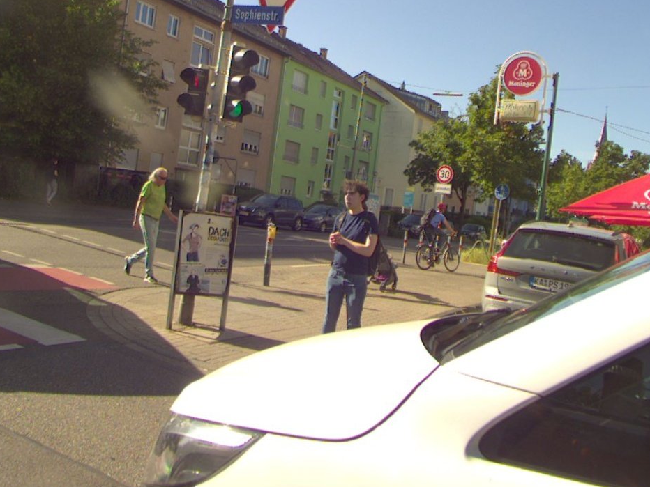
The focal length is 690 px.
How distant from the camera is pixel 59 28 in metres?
24.4

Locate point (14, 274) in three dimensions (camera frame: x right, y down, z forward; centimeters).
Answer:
(-435, 41, 928)

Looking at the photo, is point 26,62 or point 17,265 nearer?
point 17,265

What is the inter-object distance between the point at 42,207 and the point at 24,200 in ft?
3.55

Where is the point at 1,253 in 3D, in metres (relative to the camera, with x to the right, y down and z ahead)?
(-5.34, 0.16, 10.90)

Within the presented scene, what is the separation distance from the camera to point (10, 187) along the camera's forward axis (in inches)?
952

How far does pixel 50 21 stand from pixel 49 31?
0.99 ft

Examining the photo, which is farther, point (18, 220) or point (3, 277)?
point (18, 220)

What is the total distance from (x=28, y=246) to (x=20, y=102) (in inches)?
485

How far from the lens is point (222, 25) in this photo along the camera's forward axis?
7525 mm

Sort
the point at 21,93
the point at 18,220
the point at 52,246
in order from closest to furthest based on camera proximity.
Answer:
1. the point at 52,246
2. the point at 18,220
3. the point at 21,93

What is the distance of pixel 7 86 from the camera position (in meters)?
22.1

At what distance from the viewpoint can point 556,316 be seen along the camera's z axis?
248cm

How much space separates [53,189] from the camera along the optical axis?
2458 centimetres

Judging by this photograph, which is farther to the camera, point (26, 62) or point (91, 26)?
point (26, 62)

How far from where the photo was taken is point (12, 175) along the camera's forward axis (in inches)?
967

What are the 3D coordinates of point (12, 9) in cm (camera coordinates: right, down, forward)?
(-1135, -808, 2352)

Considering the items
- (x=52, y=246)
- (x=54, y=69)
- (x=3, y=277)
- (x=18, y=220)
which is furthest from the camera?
(x=54, y=69)

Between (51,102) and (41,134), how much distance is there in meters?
6.02

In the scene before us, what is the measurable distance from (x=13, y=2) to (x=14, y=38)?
1.21m

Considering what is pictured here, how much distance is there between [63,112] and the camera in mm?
24214

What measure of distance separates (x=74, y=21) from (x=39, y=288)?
1756cm

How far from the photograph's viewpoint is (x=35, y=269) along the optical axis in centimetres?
1012
